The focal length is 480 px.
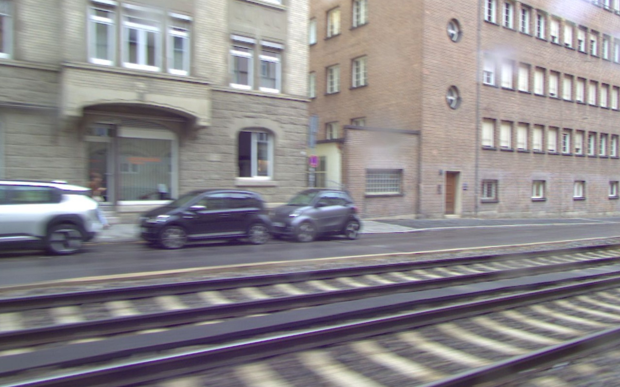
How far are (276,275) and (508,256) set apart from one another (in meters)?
6.70

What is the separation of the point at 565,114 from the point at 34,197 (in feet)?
105

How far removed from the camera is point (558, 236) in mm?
15305

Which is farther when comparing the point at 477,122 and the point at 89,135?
the point at 477,122

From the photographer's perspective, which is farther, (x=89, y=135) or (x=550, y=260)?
(x=89, y=135)

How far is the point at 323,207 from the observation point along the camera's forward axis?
14443mm

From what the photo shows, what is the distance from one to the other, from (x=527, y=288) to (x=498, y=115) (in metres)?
21.9

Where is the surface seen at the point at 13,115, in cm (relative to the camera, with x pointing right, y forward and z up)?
(-858, 1358, 219)

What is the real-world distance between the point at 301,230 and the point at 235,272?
6.12 metres

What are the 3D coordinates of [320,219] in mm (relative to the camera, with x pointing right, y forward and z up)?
(304, 14489, -754)

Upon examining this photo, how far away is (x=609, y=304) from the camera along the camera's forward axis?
7.13 m

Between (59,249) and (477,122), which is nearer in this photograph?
(59,249)

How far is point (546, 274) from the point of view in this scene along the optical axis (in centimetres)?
874

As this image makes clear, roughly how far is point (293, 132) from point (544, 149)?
1904 cm

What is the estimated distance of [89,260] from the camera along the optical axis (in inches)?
354

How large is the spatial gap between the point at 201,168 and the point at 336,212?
5436mm

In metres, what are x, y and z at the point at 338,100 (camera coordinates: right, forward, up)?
(1.65, 28.73, 5.33)

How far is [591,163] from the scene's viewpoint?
113 feet

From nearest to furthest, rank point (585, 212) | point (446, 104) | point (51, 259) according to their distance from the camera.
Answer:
point (51, 259) → point (446, 104) → point (585, 212)

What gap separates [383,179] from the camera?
75.6ft

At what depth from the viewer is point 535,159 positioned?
99.4ft

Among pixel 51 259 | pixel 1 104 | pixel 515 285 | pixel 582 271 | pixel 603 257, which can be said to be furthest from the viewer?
pixel 1 104

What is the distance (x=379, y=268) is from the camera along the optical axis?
30.6ft
